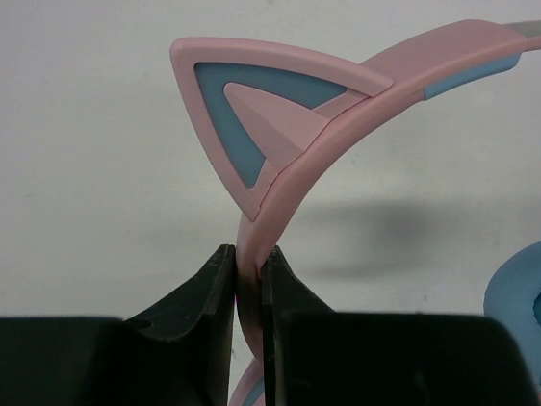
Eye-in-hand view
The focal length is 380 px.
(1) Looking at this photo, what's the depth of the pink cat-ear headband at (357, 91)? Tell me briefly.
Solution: The camera is 10.3 centimeters from the pink cat-ear headband at (357, 91).
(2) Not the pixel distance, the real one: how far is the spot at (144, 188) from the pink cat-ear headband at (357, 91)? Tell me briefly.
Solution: Somewhere around 30.2 centimeters.
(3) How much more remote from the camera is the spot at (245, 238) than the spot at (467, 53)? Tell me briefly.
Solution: The spot at (245, 238) is 2.2 centimeters farther back.
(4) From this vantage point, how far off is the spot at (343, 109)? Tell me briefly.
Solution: Roughly 10.6 centimeters from the viewpoint.
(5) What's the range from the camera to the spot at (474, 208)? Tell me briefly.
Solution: The spot at (474, 208) sits about 33.1 centimeters away.
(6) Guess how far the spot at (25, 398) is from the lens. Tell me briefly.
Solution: 2.9 centimeters, roughly.
